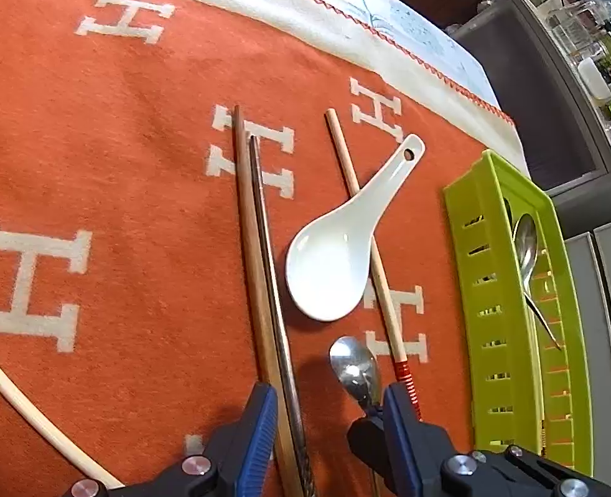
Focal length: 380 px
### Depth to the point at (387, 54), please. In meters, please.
Around 0.294 m.

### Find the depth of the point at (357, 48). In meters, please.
Around 0.269 m.

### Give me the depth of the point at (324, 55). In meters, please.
Around 0.243 m.

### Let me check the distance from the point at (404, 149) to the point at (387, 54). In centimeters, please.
Around 14.5 cm.

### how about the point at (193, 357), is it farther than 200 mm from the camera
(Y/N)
N.

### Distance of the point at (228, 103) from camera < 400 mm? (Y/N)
Y.

